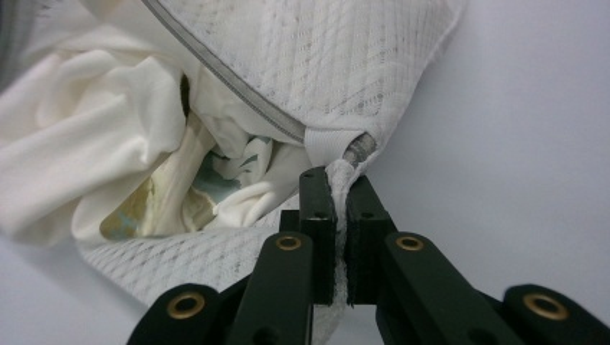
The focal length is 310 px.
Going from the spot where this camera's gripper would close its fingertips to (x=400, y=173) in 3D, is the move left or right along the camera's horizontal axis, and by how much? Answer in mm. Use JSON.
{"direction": "right", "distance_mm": 46}

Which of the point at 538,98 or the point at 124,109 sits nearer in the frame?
the point at 124,109

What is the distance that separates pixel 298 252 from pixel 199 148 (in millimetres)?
93

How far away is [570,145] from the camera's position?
7.11 inches

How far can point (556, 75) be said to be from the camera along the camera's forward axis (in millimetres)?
216

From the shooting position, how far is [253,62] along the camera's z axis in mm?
113

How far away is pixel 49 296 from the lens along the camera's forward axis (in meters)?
0.168

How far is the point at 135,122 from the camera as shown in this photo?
142mm

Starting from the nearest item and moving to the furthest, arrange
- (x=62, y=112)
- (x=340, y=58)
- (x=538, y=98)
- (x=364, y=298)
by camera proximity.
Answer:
1. (x=364, y=298)
2. (x=340, y=58)
3. (x=62, y=112)
4. (x=538, y=98)

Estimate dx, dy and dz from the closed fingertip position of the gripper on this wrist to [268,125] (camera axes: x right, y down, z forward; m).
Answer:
(-0.023, -0.025, 0.011)

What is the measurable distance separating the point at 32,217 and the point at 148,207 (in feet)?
0.198

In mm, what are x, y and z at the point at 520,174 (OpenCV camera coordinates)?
(120, 1, 172)

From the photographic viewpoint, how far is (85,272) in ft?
0.566

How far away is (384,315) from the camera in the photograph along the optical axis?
0.071m

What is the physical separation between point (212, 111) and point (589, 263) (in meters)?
0.185

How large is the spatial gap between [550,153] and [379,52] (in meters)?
0.141

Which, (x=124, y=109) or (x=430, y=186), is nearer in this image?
(x=124, y=109)

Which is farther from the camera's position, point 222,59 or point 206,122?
point 206,122

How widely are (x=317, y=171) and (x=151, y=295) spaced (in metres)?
0.066

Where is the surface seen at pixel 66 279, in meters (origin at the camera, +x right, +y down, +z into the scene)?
(-0.131, 0.059, 0.171)

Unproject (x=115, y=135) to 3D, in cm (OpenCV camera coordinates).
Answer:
(-8.5, -1.6, 14.0)

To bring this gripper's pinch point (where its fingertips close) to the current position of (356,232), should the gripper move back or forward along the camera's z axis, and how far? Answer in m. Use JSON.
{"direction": "back", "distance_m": 0.035}

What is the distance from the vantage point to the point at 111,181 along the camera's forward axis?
0.133 metres

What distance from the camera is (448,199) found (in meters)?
0.167

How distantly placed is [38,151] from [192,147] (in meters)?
0.073

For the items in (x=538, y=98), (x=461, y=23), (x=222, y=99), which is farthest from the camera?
(x=461, y=23)

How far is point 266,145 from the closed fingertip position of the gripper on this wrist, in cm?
3.6
